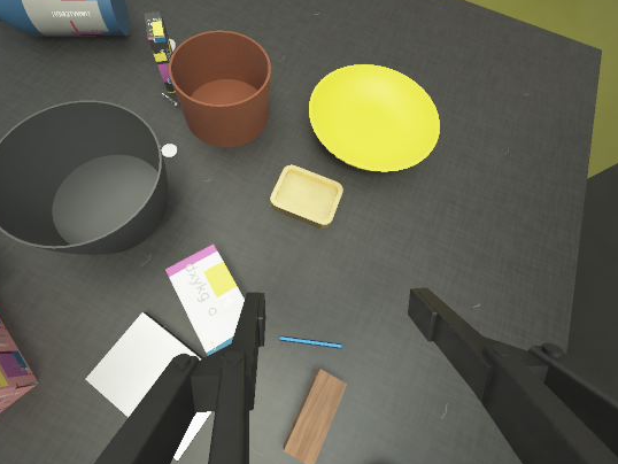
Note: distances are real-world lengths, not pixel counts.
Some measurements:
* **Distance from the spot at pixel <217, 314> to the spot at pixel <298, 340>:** 8 centimetres
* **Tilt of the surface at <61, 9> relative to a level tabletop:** 61 degrees
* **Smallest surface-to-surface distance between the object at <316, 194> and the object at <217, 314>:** 8 centimetres
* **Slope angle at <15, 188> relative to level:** 79 degrees
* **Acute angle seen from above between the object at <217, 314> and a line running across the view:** 57 degrees
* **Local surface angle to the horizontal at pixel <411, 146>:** 36 degrees
